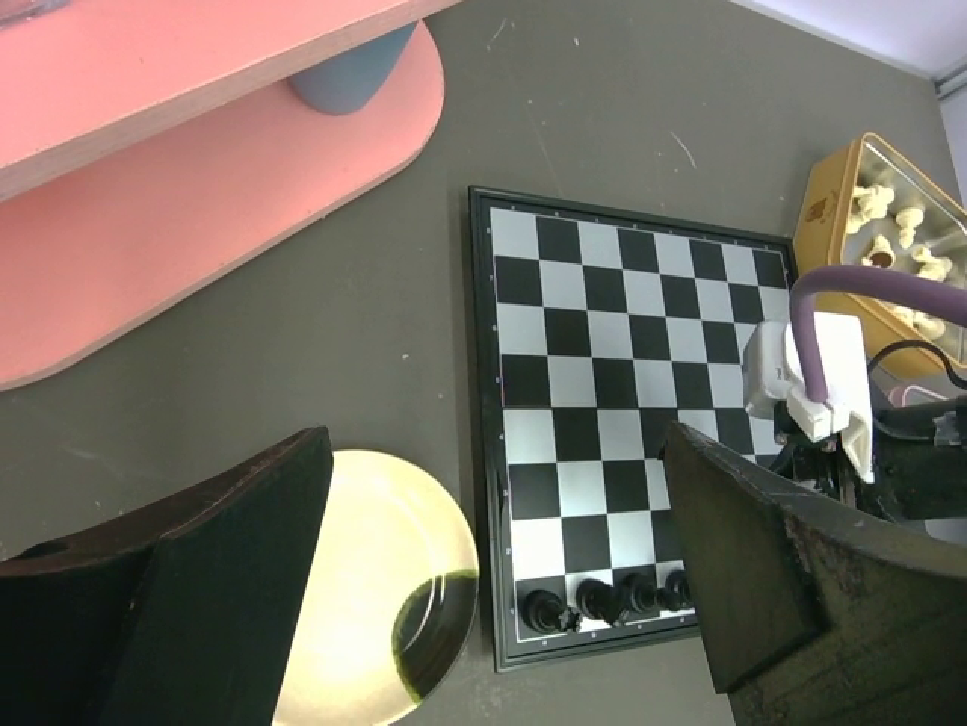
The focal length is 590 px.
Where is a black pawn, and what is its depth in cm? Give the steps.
Position in the image: (549, 616)
Edge pixels: (542, 632), (559, 598)
Apparent size = √((559 − 542)² + (632 − 598)²) = 38 px
Actual size ≈ 2.2 cm
Depth = focal length × actual size ÷ apparent size = 590 × 2.2 ÷ 38 = 34.2 cm
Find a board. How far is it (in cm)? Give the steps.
Position in the image: (620, 316)
Edge pixels: (631, 212), (650, 642)
Apparent size = √((650 − 631)² + (642 − 212)²) = 430 px
Actual size ≈ 31.3 cm
Depth = focal length × actual size ÷ apparent size = 590 × 31.3 ÷ 430 = 42.9 cm
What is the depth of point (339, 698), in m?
0.318
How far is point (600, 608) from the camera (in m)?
0.357
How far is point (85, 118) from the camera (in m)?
0.164
